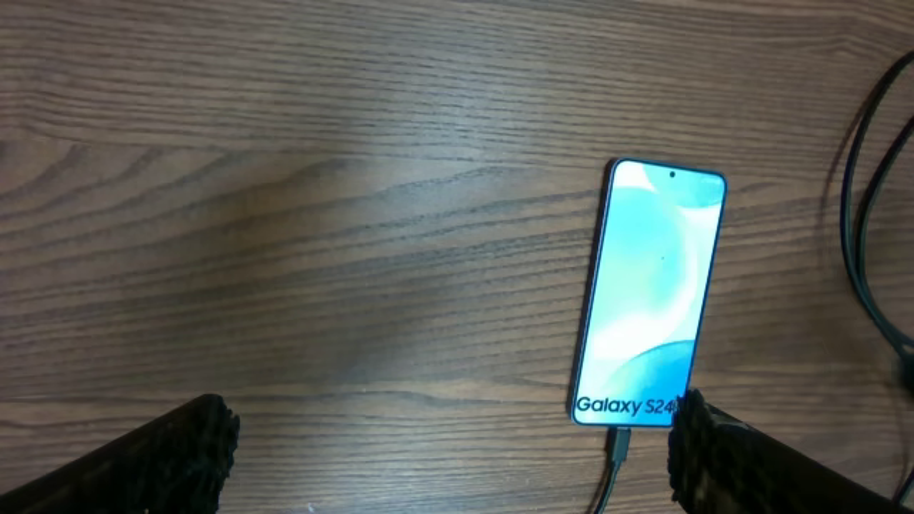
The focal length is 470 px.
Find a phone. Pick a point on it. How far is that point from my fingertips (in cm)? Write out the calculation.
Where the fingertips would meet: pixel (454, 422), depth ≈ 9.5 cm
Phone: pixel (661, 209), depth ≈ 26.5 cm
Ahead = object depth − fingertip depth = 26.5 − 9.5 = 17.0 cm
Right of the fingertips ≈ 11.7 cm
Down from the fingertips ≈ -6.2 cm
Straight-line distance = √(ahead² + right² + down²) = √(17.0² + 11.7² + (-6.2)²) = 21.5 cm
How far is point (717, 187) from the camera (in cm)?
26.9
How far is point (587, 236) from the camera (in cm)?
26.7
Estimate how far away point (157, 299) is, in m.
0.23
